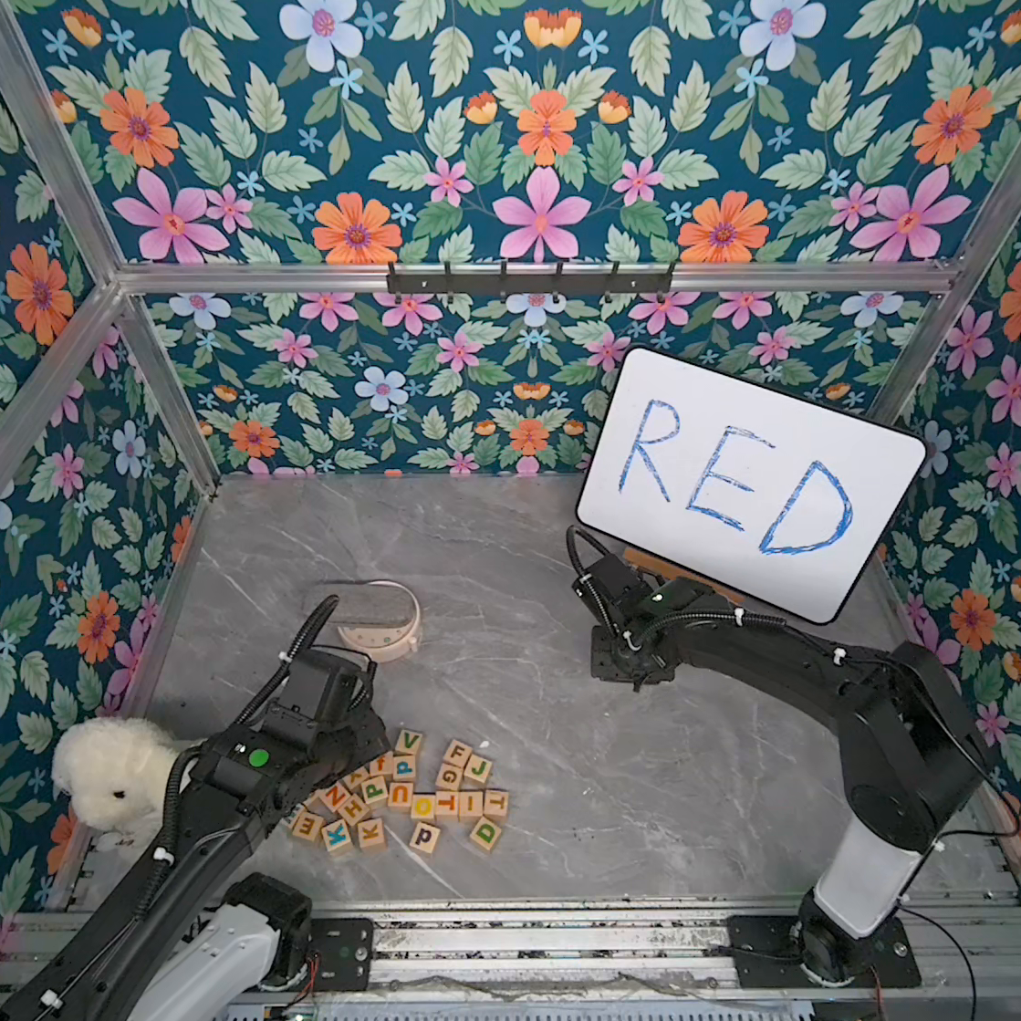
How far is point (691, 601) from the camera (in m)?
0.654
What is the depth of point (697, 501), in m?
0.997
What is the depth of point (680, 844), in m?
0.833
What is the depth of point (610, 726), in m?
0.929
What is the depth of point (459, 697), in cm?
96.0
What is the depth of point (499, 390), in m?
1.125
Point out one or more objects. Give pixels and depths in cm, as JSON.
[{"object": "wooden block purple P", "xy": [424, 838], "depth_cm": 81.0}, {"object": "aluminium base rail", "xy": [465, 952], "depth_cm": 76.5}]
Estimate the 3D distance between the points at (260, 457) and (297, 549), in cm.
22.2
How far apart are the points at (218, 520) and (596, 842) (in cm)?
81.7
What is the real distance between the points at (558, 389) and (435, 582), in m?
0.384
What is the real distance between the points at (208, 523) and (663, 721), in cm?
86.2
